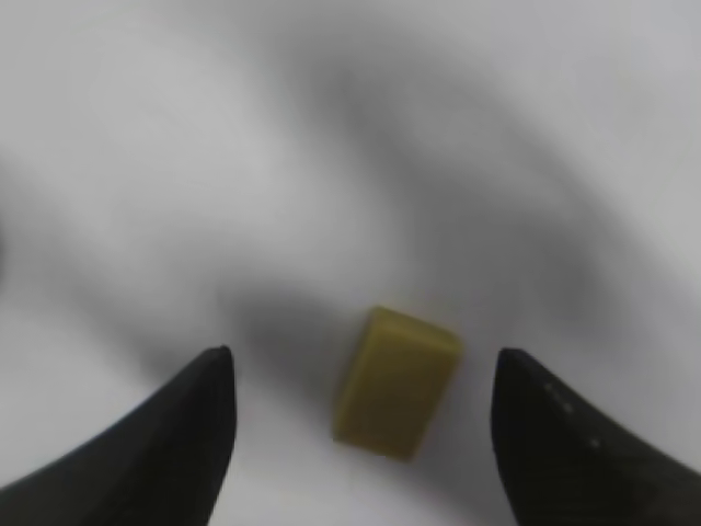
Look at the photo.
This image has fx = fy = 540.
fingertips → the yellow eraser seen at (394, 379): 1.0 centimeters.
